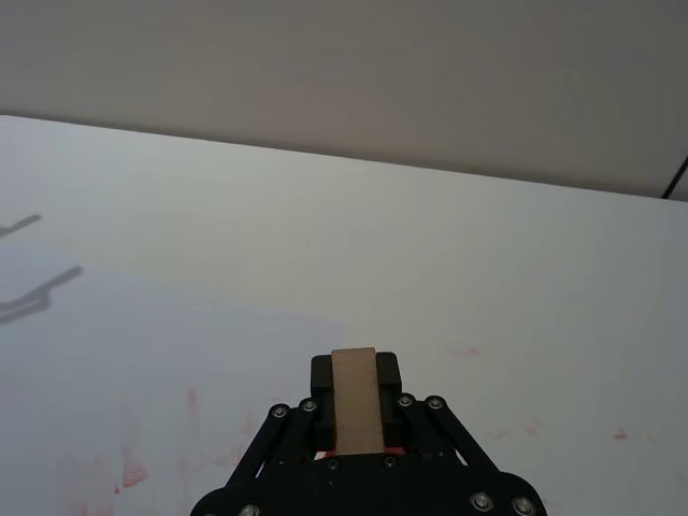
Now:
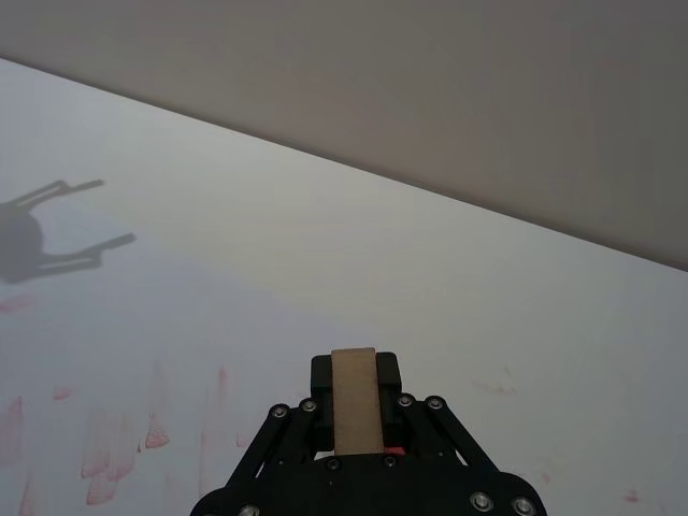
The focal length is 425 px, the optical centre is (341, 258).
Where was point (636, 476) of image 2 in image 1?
[621, 413]
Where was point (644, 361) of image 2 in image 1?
[615, 297]
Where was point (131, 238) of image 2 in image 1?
[78, 271]
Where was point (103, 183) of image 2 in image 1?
[41, 217]
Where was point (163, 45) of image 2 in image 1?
[77, 61]
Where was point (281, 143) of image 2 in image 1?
[222, 142]
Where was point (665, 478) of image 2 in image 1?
[648, 409]
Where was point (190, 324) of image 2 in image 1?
[153, 348]
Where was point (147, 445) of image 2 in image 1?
[125, 484]
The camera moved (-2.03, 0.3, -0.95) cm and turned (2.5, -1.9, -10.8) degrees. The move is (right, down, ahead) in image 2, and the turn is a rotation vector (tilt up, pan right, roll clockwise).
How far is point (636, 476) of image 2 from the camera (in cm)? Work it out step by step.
In image 1: (621, 413)
Lens distortion: small
Corrected for the turn = (621, 413) rotated by (-2.5, 1.9, 10.8) degrees = (610, 492)
Parallax in x = 610 - 636 = -26 px
Pixels from centre = 610 - 341 = 269 px
Depth = (focal length · move right - pixels from centre · move ahead) / parallax = (425 · (-2.03) - 269 · (-0.95)) / (-26) = (-862.75 - (-255.55)) / (-26) = -607.2 / (-26) = 23.4 cm
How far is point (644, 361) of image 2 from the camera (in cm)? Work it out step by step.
In image 1: (615, 297)
Lens distortion: small
Corrected for the turn = (615, 297) rotated by (-2.5, 1.9, 10.8) degrees = (623, 370)
Parallax in x = 623 - 644 = -21 px
Pixels from centre = 623 - 341 = 282 px
Depth = (focal length · move right - pixels from centre · move ahead) / parallax = (425 · (-2.03) - 282 · (-0.95)) / (-21) = (-862.75 - (-267.9)) / (-21) = -594.85 / (-21) = 28.3 cm
